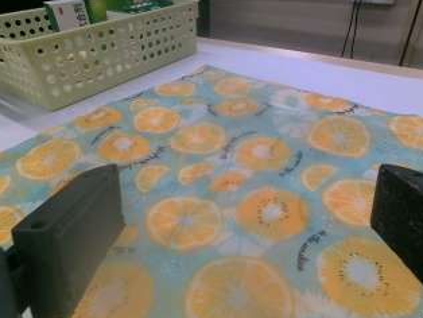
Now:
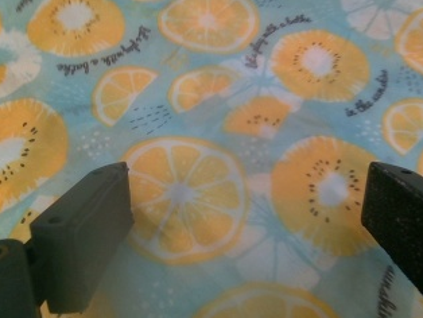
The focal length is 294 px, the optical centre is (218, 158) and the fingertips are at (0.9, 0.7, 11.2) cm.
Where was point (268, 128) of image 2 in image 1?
[234, 186]
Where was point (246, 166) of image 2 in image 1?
[221, 205]
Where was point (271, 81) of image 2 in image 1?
[234, 164]
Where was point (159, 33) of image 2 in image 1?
[169, 148]
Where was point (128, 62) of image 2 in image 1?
[153, 163]
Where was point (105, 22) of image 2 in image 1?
[139, 145]
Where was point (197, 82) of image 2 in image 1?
[192, 169]
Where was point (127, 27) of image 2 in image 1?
[151, 147]
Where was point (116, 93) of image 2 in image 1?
[147, 177]
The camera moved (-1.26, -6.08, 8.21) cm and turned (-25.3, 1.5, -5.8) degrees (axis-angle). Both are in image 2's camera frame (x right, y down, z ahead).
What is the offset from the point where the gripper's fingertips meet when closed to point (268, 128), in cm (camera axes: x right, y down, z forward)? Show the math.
Same point in image 1: (234, 186)
Lens distortion: small
Without the rotation = (234, 186) rotated by (25.3, -1.5, 5.8) degrees = (231, 53)
Disparity in y = 53 − 128 = -75 px
Pixels from centre = 53 − 158 = -105 px
Depth = (focal length × move down − pixels from centre × move ahead) ÷ disparity = (294 × (-6.08) − (-105) × 8.21) ÷ (-75) = (-1787.52 − (-862.05)) ÷ (-75) = -925.47 ÷ (-75) = 12.3 cm
Right of the camera = (x − centre x) × depth ÷ focal length = (268 − 218) × 12.3 ÷ 294 = 2.1 cm
Down from the camera = (y − centre y) × depth ÷ focal length = (128 − 158) × 12.3 ÷ 294 = -1.3 cm
Offset = (right, down, depth) − fingertips = (2.1, -1.3, 12.3) − (0.9, 0.7, 11.2) = (1.2, -2.0, 1.1) cm
If I closed now, would that point be between the fingertips? no
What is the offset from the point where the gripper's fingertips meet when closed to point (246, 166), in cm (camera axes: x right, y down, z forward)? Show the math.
Same point in image 1: (221, 205)
Lens distortion: small
Without the rotation = (221, 205) rotated by (25.3, -1.5, 5.8) degrees = (215, 72)
Disparity in y = 72 − 166 = -94 px
Pixels from centre = 72 − 158 = -86 px
Depth = (focal length × move down − pixels from centre × move ahead) ÷ disparity = (294 × (-6.08) − (-86) × 8.21) ÷ (-94) = (-1787.52 − (-706.06)) ÷ (-94) = -1081.46 ÷ (-94) = 11.5 cm
Right of the camera = (x − centre x) × depth ÷ focal length = (246 − 218) × 11.5 ÷ 294 = 1.1 cm
Down from the camera = (y − centre y) × depth ÷ focal length = (166 − 158) × 11.5 ÷ 294 = 0.3 cm
Offset = (right, down, depth) − fingertips = (1.1, 0.3, 11.5) − (0.9, 0.7, 11.2) = (0.2, -0.4, 0.3) cm
If I closed now, would that point be between the fingertips? yes
